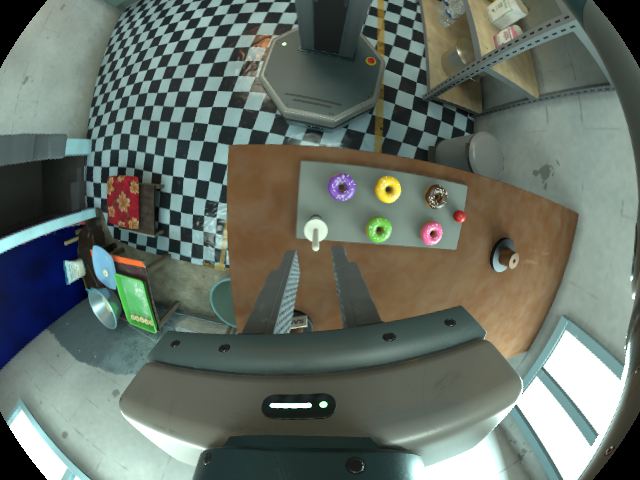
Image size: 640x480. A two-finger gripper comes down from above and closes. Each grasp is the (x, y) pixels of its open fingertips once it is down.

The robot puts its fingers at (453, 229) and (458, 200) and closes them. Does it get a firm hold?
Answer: Yes

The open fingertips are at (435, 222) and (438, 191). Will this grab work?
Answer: No

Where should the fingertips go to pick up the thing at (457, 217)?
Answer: [[453, 225], [459, 204]]

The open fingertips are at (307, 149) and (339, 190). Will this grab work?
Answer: No

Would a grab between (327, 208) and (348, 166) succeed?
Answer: No

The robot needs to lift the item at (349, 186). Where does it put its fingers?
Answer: [[326, 165], [356, 207]]

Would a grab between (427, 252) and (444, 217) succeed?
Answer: Yes

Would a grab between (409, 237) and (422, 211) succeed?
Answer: No

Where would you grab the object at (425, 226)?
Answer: [[421, 246], [436, 216]]

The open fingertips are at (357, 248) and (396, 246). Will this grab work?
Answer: No

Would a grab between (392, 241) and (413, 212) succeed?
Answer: No

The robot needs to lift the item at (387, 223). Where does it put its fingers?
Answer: [[365, 241], [389, 213]]

